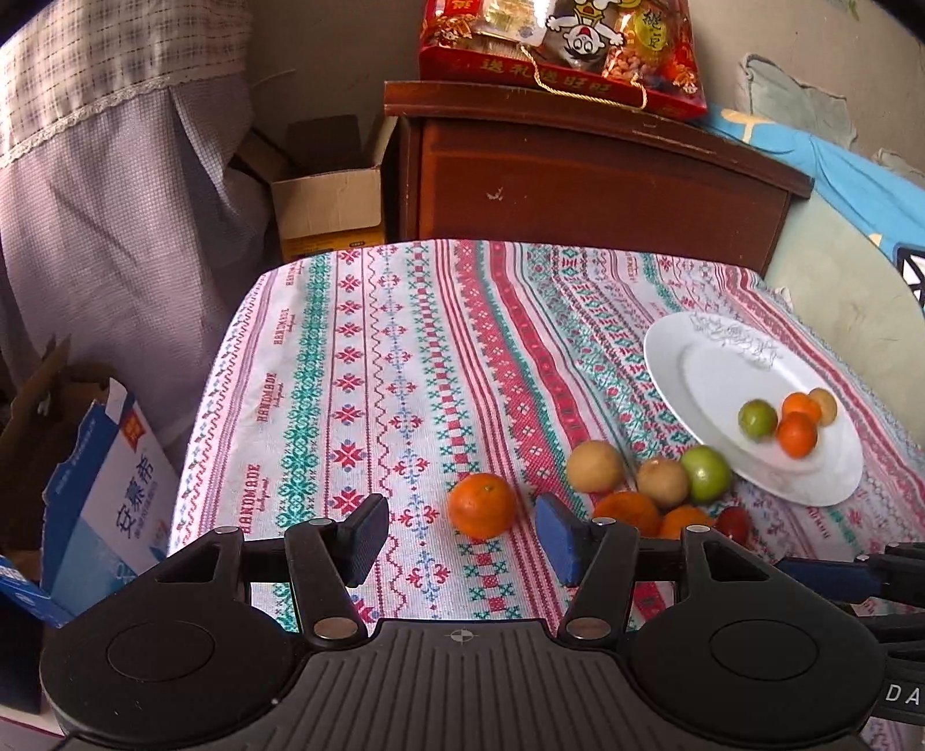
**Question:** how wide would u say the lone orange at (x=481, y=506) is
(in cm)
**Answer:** 3.0 centimetres

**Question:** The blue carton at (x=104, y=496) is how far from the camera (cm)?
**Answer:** 28.9 centimetres

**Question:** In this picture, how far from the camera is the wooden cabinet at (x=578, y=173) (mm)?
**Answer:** 338 millimetres

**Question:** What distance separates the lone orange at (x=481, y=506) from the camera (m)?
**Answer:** 0.178 metres

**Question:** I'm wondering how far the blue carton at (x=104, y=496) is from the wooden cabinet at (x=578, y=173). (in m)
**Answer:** 0.527 metres

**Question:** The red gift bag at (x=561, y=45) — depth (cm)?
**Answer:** 39.4 centimetres

